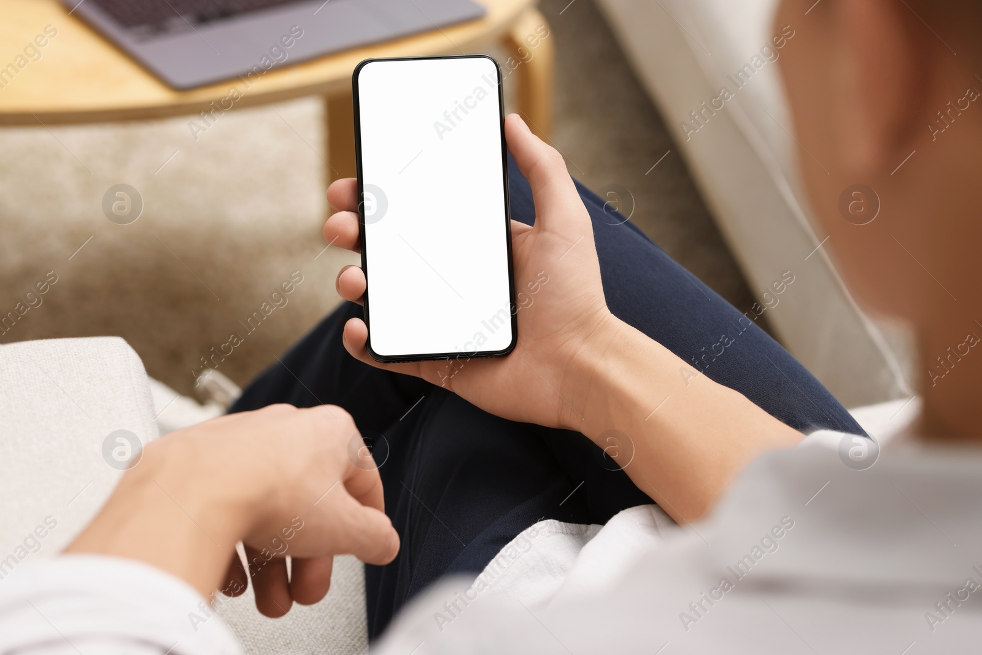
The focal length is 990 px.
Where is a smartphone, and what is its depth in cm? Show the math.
Position in the image: (434, 208)
Opposite edges: (422, 58), (443, 358)
Apparent size = √((443 − 422)² + (358 − 58)²) = 301 px
True size ≈ 14.4 cm
Distance = focal length × true size / apparent size = 990 × 14.4 / 301 = 47.4 cm
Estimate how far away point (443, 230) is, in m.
0.474
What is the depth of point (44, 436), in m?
0.363
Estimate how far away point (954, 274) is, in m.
0.264
